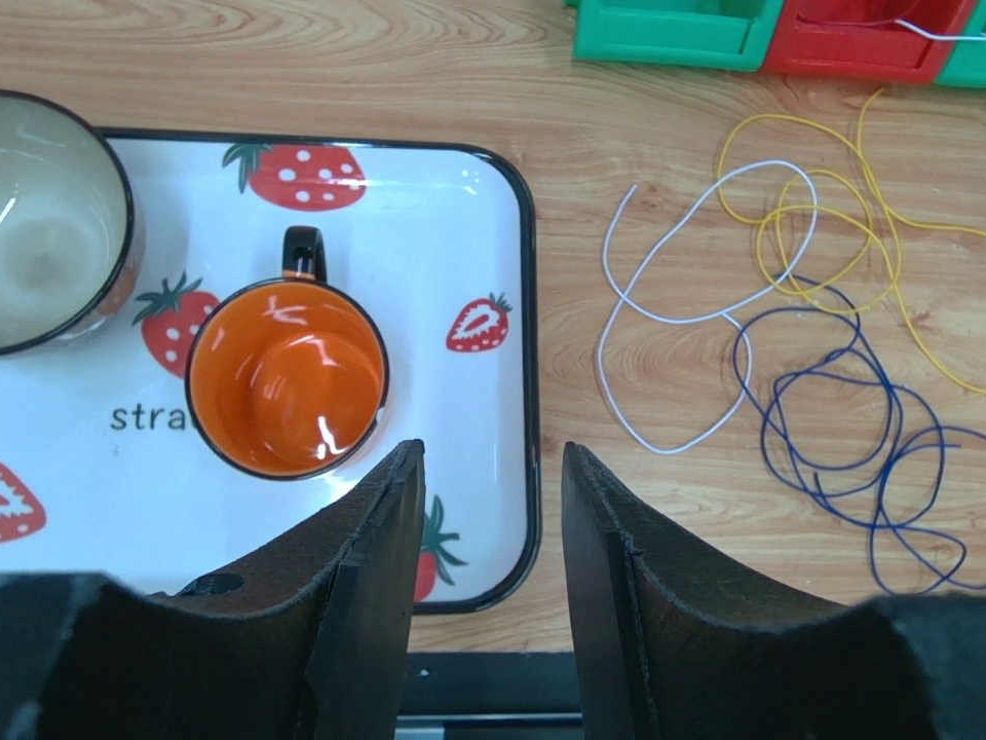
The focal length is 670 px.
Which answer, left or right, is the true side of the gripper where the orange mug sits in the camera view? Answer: left
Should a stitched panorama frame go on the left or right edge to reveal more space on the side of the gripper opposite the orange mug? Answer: right
